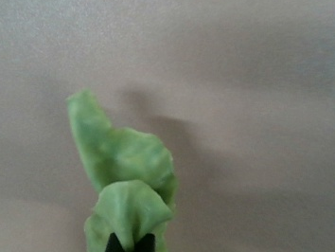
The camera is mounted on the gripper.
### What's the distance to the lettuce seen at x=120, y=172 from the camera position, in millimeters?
approx. 162 mm

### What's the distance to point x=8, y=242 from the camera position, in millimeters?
approx. 222 mm

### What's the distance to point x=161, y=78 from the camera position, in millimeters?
approx. 190 mm

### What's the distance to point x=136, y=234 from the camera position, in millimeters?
approx. 152 mm

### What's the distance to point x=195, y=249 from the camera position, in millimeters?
approx. 212 mm

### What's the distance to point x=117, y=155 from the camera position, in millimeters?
approx. 161 mm

